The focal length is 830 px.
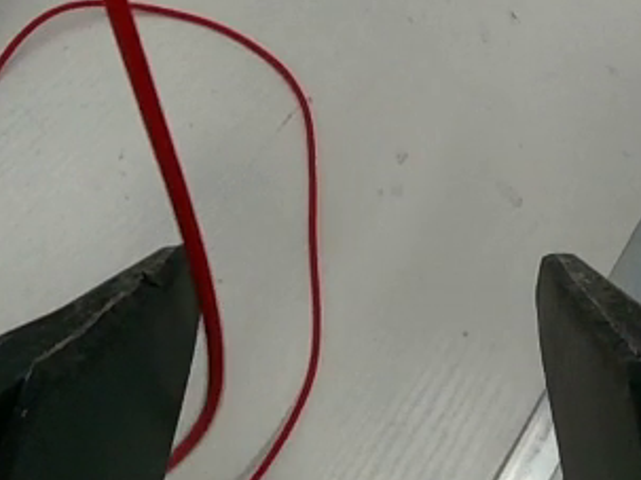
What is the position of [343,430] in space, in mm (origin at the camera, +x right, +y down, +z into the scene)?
(10, 73, 328)

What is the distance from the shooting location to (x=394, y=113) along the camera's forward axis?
0.37 metres

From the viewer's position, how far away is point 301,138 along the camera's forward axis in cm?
36.1

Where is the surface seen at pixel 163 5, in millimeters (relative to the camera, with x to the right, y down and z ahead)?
(-69, -104, 369)

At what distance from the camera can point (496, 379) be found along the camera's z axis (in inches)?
13.53

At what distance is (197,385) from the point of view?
1.062 feet

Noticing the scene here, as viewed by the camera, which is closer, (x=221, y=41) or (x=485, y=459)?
(x=485, y=459)

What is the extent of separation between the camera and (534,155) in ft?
1.24

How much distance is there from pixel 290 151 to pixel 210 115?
37 millimetres

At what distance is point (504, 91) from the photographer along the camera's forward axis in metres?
0.39

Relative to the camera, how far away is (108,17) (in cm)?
36.1

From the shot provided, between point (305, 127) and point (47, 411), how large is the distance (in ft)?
0.91

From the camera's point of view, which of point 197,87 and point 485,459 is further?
point 197,87

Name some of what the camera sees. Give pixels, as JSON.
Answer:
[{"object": "thin red cable", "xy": [134, 66]}]

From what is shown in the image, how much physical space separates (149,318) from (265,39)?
26.5 centimetres

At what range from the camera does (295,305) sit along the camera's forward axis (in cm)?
33.9

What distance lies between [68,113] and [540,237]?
208 millimetres

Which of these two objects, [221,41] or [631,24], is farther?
[631,24]
